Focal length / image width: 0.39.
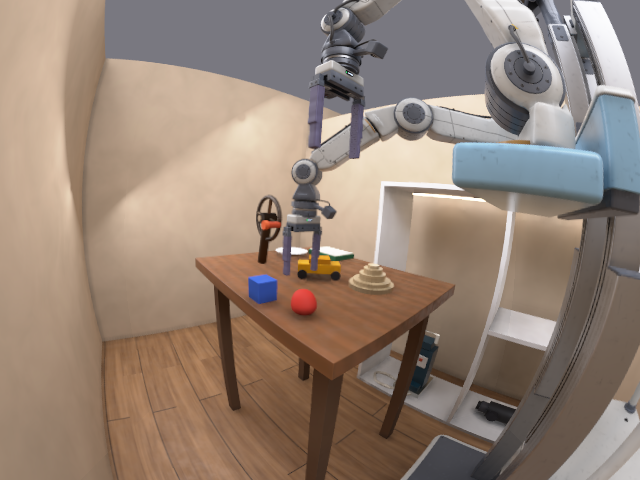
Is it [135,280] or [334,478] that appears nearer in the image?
[334,478]

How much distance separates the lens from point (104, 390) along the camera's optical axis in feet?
2.837

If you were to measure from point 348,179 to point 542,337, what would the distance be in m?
1.726

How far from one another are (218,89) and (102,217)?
1.311 metres

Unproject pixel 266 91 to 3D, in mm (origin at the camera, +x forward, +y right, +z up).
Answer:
(1928, -479, 1330)

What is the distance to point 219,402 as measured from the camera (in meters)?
1.080

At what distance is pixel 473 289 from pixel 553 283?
0.511 m

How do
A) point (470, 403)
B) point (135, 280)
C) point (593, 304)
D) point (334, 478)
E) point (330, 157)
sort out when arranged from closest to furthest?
point (593, 304) < point (330, 157) < point (334, 478) < point (470, 403) < point (135, 280)

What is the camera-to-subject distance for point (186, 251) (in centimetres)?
172.7

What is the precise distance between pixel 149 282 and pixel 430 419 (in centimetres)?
205.2

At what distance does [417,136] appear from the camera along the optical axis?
1.719ft

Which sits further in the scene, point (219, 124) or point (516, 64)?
point (219, 124)

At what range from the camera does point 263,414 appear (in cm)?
105.2

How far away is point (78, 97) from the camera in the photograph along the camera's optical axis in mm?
687

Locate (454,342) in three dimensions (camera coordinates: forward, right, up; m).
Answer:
(1.378, 0.883, -0.673)

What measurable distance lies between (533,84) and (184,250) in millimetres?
2021

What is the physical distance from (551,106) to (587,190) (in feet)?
0.327

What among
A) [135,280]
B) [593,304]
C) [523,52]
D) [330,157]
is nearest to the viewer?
[523,52]

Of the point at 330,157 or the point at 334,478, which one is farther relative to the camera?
the point at 334,478

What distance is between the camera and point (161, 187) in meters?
1.516

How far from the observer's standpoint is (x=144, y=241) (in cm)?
148.7

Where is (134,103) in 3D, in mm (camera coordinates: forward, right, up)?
(1228, -1308, 962)

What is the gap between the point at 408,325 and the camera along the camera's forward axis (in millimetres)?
556
